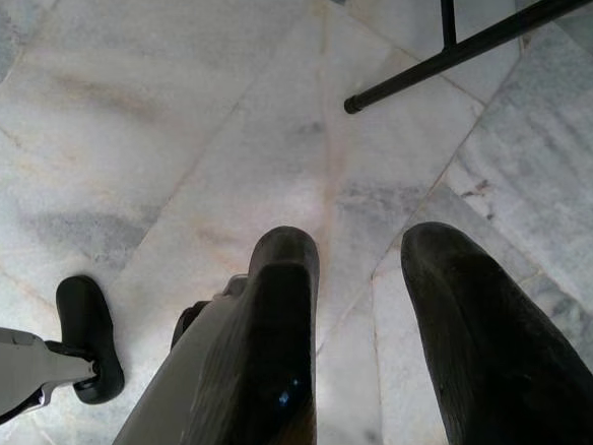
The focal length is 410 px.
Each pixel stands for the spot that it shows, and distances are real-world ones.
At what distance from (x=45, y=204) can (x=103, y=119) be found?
0.16 metres

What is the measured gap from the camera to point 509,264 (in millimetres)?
633

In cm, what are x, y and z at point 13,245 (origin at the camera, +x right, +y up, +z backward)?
(-43.0, -3.5, -63.0)

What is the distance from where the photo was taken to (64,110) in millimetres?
629

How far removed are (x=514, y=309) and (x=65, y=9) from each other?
76.2 cm

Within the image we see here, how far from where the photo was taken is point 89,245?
62.6 centimetres

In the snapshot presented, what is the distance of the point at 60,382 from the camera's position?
1.643ft

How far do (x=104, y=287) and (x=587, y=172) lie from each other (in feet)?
2.52

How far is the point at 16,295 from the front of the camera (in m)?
0.63

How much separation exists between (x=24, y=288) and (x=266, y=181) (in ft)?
1.32

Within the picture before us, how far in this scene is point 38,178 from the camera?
62.9cm

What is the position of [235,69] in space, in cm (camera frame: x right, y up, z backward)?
(-9.3, 23.2, -62.6)

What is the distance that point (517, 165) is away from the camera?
633mm

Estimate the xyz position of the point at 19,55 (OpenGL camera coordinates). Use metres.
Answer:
(-0.421, 0.254, -0.632)

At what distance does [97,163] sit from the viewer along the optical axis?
627 mm

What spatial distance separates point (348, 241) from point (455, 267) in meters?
0.56

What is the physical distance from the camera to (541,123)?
63.1 centimetres

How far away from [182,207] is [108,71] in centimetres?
23.6
